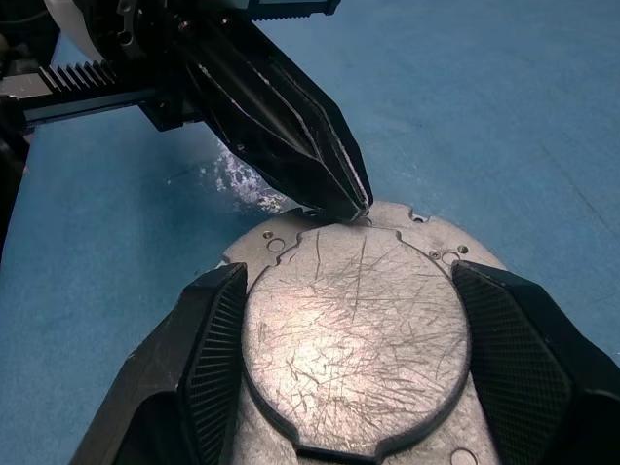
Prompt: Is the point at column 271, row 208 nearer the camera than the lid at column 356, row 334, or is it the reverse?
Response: the lid at column 356, row 334

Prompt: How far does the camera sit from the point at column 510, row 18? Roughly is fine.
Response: Its depth is about 28 cm.

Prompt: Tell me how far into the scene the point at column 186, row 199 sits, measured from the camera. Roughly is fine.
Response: Roughly 19 cm from the viewpoint.

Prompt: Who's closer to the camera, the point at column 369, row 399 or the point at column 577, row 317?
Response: The point at column 369, row 399 sits closer.

